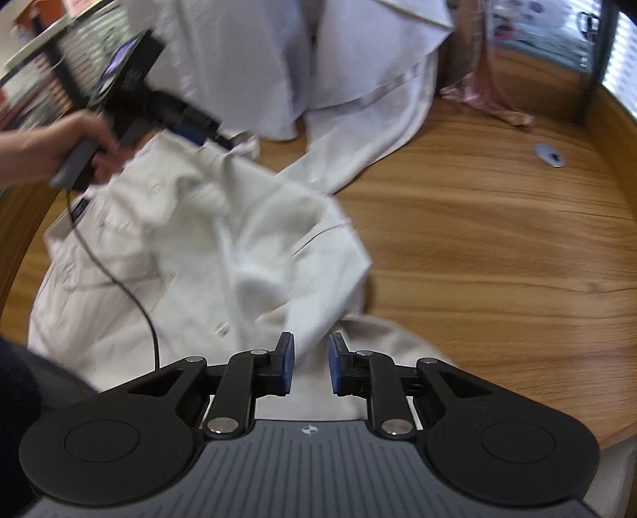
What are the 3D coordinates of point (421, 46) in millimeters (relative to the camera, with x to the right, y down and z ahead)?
(177, -354, 346)

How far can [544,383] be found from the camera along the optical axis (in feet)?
0.755

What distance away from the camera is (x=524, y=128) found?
1.351ft

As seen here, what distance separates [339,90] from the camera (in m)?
0.432

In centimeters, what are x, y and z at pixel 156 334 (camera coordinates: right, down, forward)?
(-17.4, 7.2, 30.4)

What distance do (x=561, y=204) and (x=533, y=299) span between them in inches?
7.55

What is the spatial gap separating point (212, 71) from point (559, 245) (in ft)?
1.905

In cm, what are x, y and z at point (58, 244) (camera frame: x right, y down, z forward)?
(-44.2, -4.8, 38.8)

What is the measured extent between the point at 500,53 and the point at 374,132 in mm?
334

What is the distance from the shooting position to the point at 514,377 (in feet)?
0.793

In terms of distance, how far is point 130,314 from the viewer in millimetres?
321

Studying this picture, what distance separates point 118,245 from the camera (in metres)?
0.387

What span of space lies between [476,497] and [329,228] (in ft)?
0.990

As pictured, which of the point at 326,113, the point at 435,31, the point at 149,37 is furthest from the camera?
the point at 326,113

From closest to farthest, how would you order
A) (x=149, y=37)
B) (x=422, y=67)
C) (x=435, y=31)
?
(x=149, y=37), (x=435, y=31), (x=422, y=67)

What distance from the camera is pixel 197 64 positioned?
40.4 centimetres

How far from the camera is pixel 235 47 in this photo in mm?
348

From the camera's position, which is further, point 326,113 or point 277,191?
point 326,113

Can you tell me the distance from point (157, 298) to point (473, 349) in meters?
0.360

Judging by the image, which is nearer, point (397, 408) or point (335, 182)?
point (397, 408)

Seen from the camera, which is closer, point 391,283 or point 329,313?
point 329,313

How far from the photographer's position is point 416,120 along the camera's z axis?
410 mm

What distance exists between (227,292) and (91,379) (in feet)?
0.743
